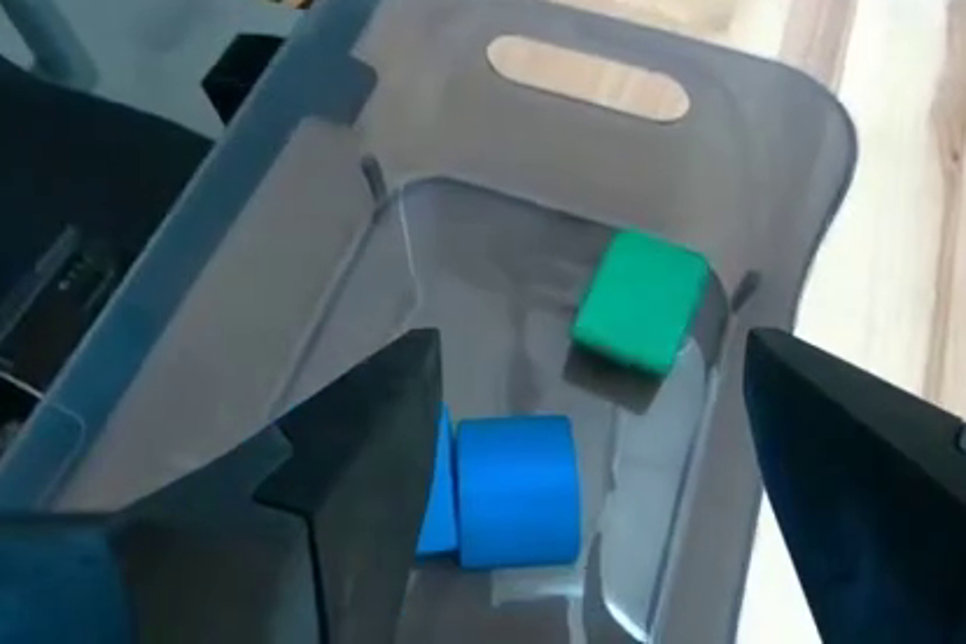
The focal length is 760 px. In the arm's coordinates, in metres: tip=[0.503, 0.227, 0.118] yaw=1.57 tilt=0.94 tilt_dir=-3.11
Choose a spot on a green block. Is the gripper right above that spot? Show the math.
Green block: at (640, 304)
Where the gripper would land: (581, 505)
Gap right in the picture ≈ 0.019 m
Gap up in the picture ≈ 0.054 m
Picture right, in the arm's axes = (cos(yaw), sin(yaw)) = (cos(1.57), sin(1.57)) = (0.001, 1.000)
Picture up, in the arm's axes = (-sin(yaw), cos(yaw)) = (-1.000, 0.001)
Move = gap right * picture right + gap up * picture up = 0.019 * (0.001, 1.000) + 0.054 * (-1.000, 0.001) = (-0.054, 0.019) m
New position = tip + move = (0.503, 0.227) + (-0.054, 0.019) = (0.449, 0.246) m
Distance to move = sqrt((-0.054)^2 + 0.019^2) = 0.057 m
Lined up (within 0.02 m)? 0.057 >= 0.02, so no
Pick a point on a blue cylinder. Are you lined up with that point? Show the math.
Blue cylinder: at (514, 449)
Where the gripper would land: (581, 505)
Gap right in the picture ≈ -0.016 m
Gap up in the picture ≈ 0.012 m
Picture right, in the arm's axes = (cos(yaw), sin(yaw)) = (cos(1.57), sin(1.57)) = (0.001, 1.000)
Picture up, in the arm's axes = (-sin(yaw), cos(yaw)) = (-1.000, 0.001)
Move = gap right * picture right + gap up * picture up = -0.016 * (0.001, 1.000) + 0.012 * (-1.000, 0.001) = (-0.012, -0.016) m
New position = tip + move = (0.503, 0.227) + (-0.012, -0.016) = (0.491, 0.211) m
Distance to move = sqrt((-0.012)^2 + (-0.016)^2) = 0.02000 m
Lined up (within 0.02 m)? 0.02000 >= 0.02, so no
